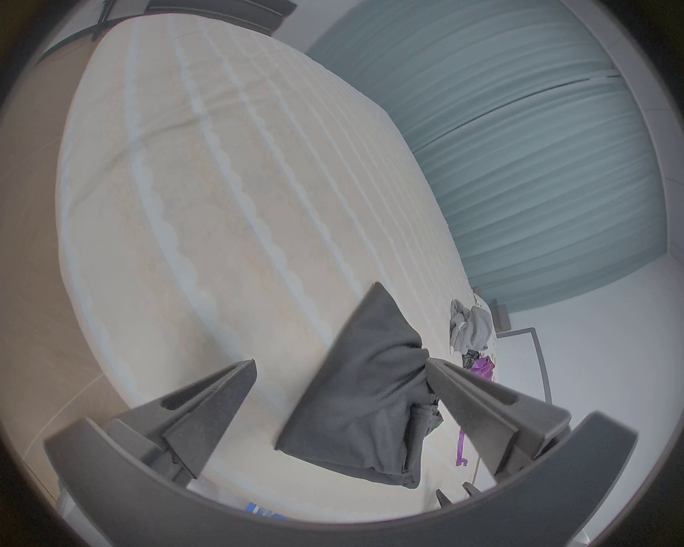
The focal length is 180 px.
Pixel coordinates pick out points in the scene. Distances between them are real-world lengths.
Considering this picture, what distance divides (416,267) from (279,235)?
34.3 centimetres

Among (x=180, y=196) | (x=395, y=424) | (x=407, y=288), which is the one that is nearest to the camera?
(x=180, y=196)

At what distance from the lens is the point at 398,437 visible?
0.19 metres

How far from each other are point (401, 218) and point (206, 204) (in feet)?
1.35

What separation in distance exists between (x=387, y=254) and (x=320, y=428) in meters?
0.28

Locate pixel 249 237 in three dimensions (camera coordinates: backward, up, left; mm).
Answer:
(-150, 32, 80)

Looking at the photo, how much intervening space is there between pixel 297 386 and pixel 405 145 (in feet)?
4.22

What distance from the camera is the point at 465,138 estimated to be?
100.8 centimetres

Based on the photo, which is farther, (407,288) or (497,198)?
(497,198)

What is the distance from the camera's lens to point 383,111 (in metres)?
0.96

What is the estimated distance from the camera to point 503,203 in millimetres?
1070

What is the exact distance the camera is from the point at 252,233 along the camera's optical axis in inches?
6.03

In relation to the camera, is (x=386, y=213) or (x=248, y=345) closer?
(x=248, y=345)

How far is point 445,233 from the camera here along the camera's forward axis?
92.7 cm

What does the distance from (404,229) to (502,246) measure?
141.2 cm

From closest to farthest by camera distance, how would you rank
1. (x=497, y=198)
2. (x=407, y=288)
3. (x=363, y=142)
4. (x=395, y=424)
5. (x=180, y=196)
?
1. (x=180, y=196)
2. (x=395, y=424)
3. (x=407, y=288)
4. (x=363, y=142)
5. (x=497, y=198)

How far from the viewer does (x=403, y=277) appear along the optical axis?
34.8cm

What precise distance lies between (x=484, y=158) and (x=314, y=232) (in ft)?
5.14

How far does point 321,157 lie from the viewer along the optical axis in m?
0.26

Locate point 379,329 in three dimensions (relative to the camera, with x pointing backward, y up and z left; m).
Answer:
(-0.219, -0.069, -0.047)

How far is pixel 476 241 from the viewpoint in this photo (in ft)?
4.33

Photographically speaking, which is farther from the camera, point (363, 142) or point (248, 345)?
point (363, 142)

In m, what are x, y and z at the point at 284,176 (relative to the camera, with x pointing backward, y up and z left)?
(-0.199, 0.115, 0.067)
